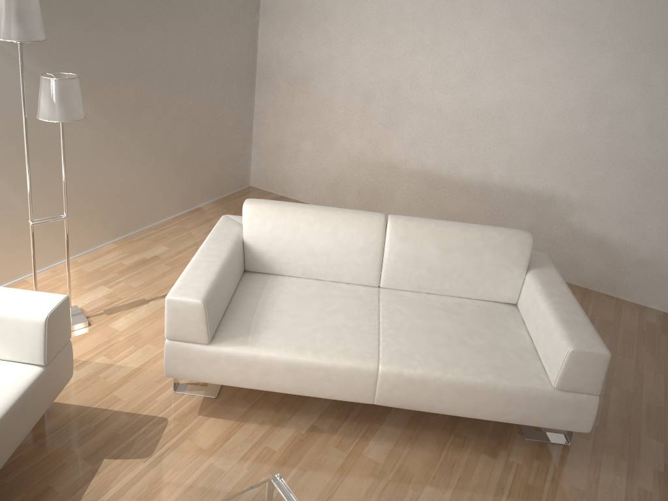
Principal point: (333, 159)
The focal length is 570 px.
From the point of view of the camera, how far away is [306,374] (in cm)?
232

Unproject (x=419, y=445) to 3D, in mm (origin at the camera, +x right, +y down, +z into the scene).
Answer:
(361, 1212, 2420)

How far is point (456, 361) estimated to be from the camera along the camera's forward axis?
2.36 meters

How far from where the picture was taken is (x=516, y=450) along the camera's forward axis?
8.02ft

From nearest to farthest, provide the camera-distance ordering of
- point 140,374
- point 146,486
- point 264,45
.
point 146,486 → point 140,374 → point 264,45

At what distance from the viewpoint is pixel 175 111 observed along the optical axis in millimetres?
4153

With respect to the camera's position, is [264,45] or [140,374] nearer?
[140,374]

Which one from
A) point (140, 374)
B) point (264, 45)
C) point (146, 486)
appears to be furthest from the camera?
point (264, 45)

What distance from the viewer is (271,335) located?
2.40 m

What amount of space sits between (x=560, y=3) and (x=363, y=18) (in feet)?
4.59

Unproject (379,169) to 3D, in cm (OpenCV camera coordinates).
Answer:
(36, 8, 452)

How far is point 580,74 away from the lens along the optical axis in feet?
12.0

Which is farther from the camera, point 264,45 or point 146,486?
point 264,45

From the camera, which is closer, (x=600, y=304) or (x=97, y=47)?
(x=97, y=47)

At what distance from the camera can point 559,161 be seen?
12.6 ft

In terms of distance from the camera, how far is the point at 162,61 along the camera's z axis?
3.94 metres

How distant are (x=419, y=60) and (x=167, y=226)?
2221 millimetres

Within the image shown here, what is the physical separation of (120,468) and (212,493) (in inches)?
14.7

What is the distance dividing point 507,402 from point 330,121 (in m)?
2.78

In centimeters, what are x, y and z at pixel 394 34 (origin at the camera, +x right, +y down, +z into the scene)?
(45, -92, 423)

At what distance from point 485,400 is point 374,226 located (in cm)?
93

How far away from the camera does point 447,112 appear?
4.16 meters

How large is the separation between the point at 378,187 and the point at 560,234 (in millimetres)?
1391
